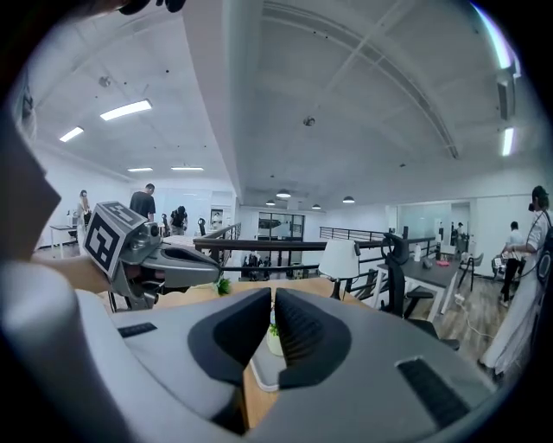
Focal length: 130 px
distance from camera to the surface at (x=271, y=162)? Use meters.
Approximately 4.12 m
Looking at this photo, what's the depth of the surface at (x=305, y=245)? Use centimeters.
Approximately 114 cm
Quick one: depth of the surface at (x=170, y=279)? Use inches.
Approximately 5 in
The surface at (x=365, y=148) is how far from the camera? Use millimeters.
Approximately 2894 mm
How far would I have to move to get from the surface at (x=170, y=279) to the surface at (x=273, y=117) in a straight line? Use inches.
Approximately 122 in
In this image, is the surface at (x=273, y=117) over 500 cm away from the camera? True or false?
False
